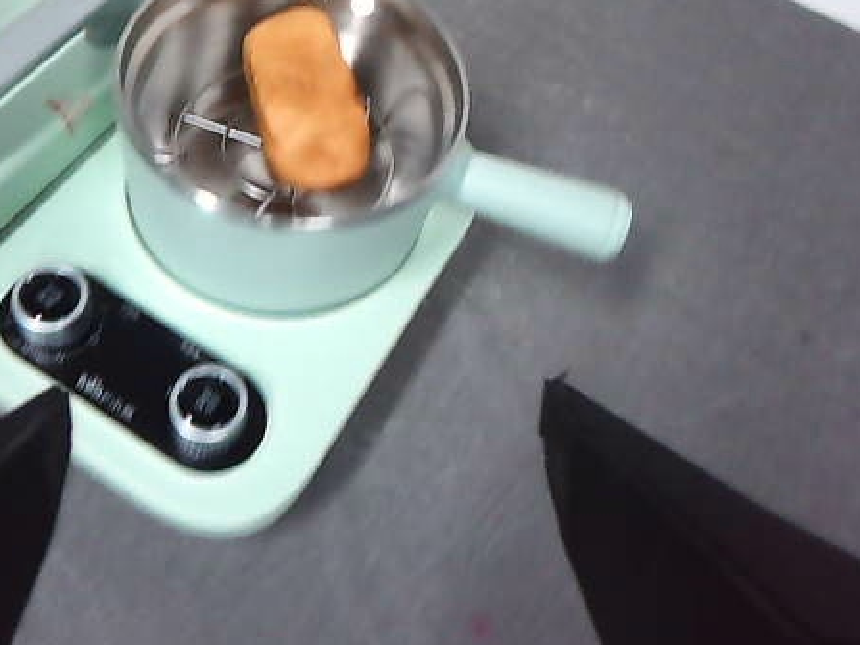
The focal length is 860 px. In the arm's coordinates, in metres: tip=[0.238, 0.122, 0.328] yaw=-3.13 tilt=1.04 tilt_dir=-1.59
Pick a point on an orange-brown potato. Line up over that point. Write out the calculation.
Orange-brown potato: pixel (306, 96)
Spot straight below the gripper: below the image
Offset right in the image ≈ 0.008 m
Offset up in the image ≈ 0.215 m
Image right, in the arm's axes = (cos(yaw), sin(yaw)) = (cos(-3.13), sin(-3.13)) = (-1.000, -0.012)
Image up, in the arm's axes = (-sin(yaw), cos(yaw)) = (0.012, -1.000)
Move = offset right × image right + offset up × image up = 0.008 × (-1.000, -0.012) + 0.215 × (0.012, -1.000) = (-0.005, -0.215) m
New position = tip + move = (0.238, 0.122) + (-0.005, -0.215) = (0.233, -0.093) m
Length of the move = √((-0.005)² + (-0.215)²) = 0.215 m
Already lined up (within 0.02 m)? 0.215 ≥ 0.02, so no
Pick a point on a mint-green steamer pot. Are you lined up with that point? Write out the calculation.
Mint-green steamer pot: pixel (252, 254)
Spot straight below the gripper: below the image
Offset right in the image ≈ -0.011 m
Offset up in the image ≈ 0.153 m
Image right, in the arm's axes = (cos(yaw), sin(yaw)) = (cos(-3.13), sin(-3.13)) = (-1.000, -0.012)
Image up, in the arm's axes = (-sin(yaw), cos(yaw)) = (0.012, -1.000)
Move = offset right × image right + offset up × image up = -0.011 × (-1.000, -0.012) + 0.153 × (0.012, -1.000) = (0.013, -0.153) m
New position = tip + move = (0.238, 0.122) + (0.013, -0.153) = (0.251, -0.031) m
Length of the move = √(0.013² + (-0.153)²) = 0.154 m
Lined up (within 0.02 m)? 0.154 ≥ 0.02, so no
